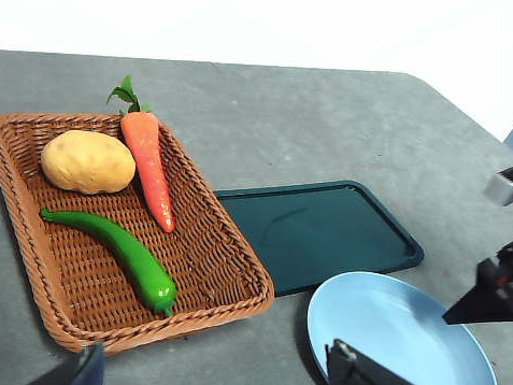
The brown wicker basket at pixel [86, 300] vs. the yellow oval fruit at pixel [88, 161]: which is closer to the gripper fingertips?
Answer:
brown wicker basket
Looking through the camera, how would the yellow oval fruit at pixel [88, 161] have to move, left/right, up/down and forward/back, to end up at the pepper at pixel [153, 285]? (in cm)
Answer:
7.1 to the right, 11.8 down, 5.9 back
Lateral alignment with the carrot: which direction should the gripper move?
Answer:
left
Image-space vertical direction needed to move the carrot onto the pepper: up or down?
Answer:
down
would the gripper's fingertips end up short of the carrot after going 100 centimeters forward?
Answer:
no
